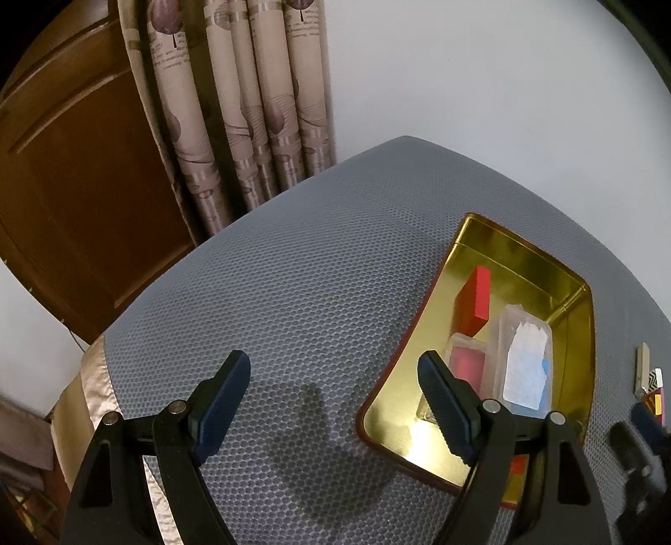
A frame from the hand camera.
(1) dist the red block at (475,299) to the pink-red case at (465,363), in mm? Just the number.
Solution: 54
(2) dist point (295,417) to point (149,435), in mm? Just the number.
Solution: 137
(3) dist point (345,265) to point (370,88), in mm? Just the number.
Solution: 484
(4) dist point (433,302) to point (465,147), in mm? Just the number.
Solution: 387
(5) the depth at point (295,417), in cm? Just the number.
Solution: 17.9
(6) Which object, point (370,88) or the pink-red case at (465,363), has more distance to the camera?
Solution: point (370,88)
